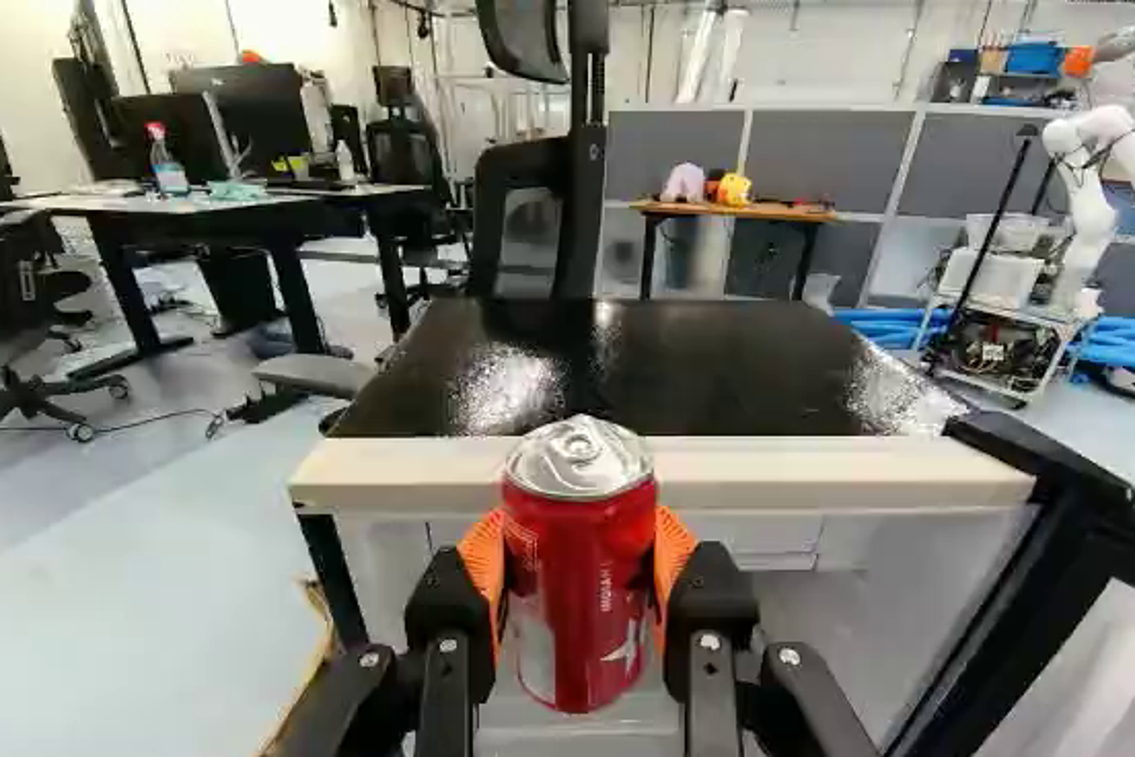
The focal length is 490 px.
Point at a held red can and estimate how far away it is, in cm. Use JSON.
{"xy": [580, 566], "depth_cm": 16.2}
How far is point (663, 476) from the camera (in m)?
0.282
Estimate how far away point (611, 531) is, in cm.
15.9
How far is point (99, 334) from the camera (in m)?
2.880
